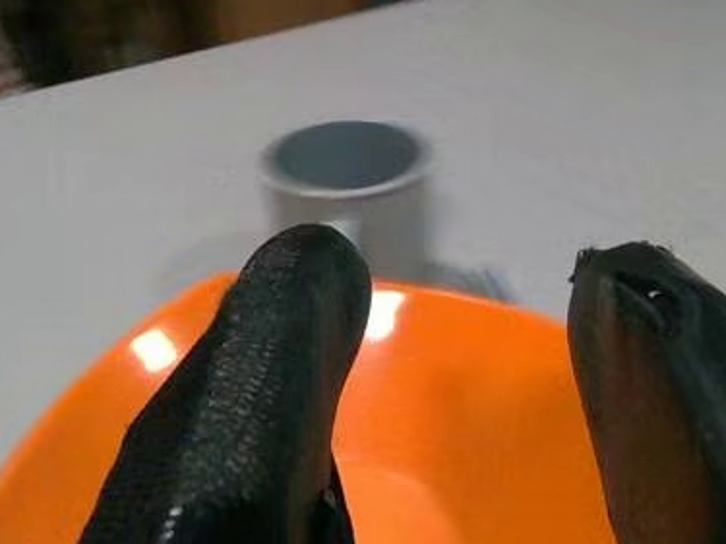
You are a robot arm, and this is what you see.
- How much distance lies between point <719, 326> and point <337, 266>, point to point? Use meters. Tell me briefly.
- Straight-line distance, point <719, 326> to point <337, 266>: 0.039 m.
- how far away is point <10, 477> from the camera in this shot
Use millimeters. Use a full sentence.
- The estimated depth of point <10, 477> from the camera is 230 mm.
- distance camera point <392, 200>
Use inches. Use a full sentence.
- Point <392, 200> has a depth from the camera of 13.4 in.
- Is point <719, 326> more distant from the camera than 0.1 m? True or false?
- False
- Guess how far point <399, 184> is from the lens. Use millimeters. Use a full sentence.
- The camera sees point <399, 184> at a depth of 340 mm.
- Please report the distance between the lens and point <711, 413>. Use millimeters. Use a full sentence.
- The camera sees point <711, 413> at a depth of 65 mm.
